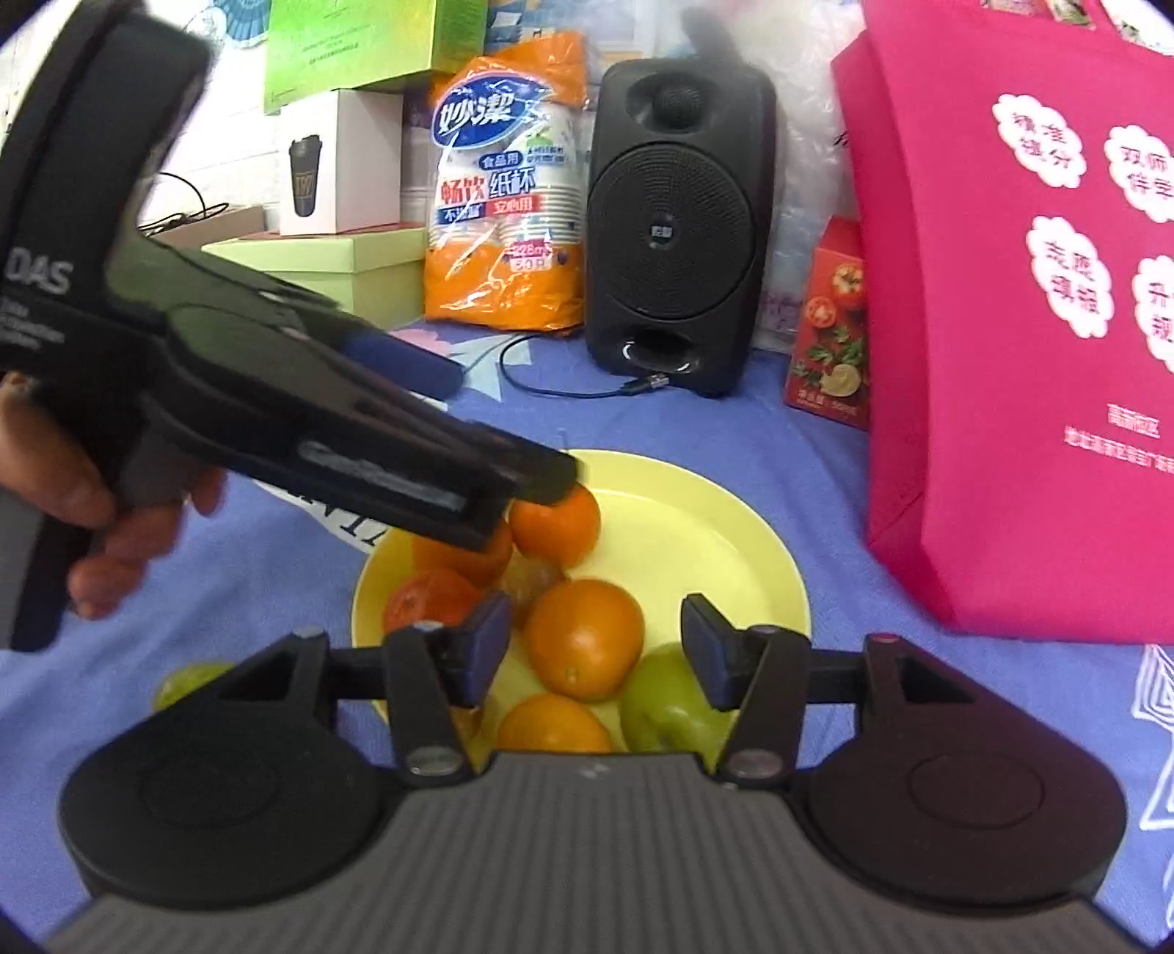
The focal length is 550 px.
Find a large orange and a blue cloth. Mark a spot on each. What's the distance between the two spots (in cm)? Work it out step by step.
Large orange: at (560, 534), depth: about 22.2 cm
Blue cloth: at (250, 574), depth: about 22.2 cm
Gap across the image: about 15.2 cm
Depth gap = 22.2 - 22.2 = 0.0 cm
Distance = sqrt(gap across the image^2 + depth gap^2) = sqrt(15.2^2 + 0.0^2) = 15.2 cm
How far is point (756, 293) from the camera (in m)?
0.327
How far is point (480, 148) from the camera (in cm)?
39.1
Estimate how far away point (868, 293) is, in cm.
27.2
